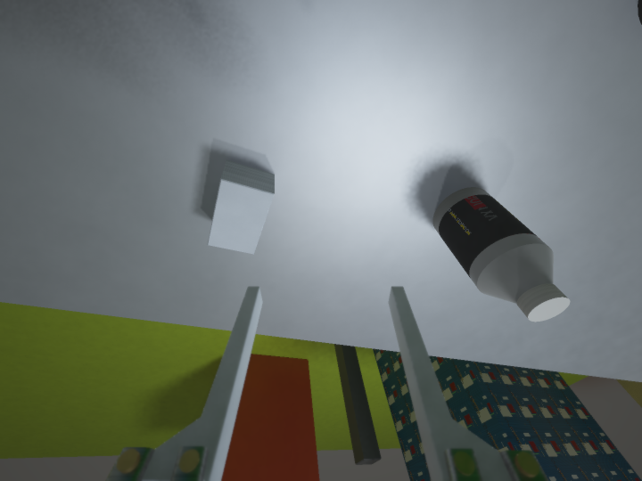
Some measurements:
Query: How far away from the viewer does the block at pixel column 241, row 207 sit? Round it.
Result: 9 inches.
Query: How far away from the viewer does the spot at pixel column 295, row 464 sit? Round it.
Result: 70 inches.
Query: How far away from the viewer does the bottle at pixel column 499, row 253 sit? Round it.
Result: 9 inches.
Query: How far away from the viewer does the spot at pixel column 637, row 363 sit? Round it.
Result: 27 inches.
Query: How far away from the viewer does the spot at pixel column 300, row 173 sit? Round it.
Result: 10 inches.
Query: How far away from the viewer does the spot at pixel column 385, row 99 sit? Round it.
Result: 9 inches.
